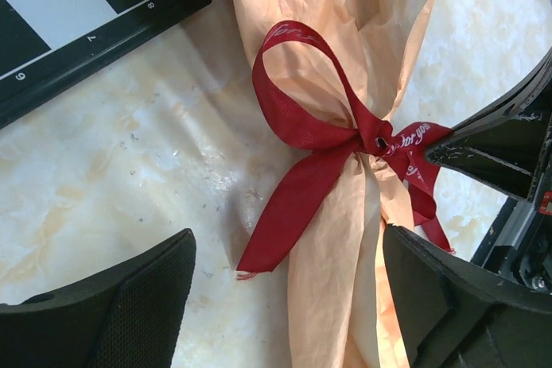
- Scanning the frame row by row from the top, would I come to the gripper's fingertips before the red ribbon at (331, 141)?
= no
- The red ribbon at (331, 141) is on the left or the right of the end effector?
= right
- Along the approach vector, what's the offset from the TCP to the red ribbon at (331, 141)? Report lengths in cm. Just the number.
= 5.2
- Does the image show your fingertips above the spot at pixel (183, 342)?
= yes
